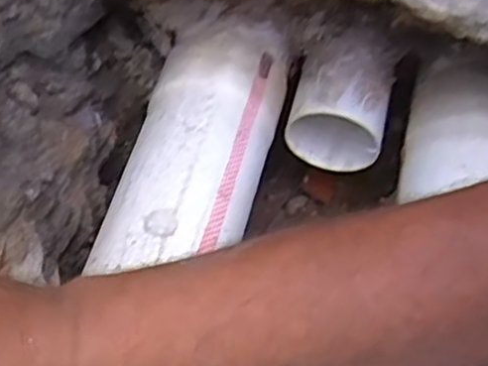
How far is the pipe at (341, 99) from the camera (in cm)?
65.7
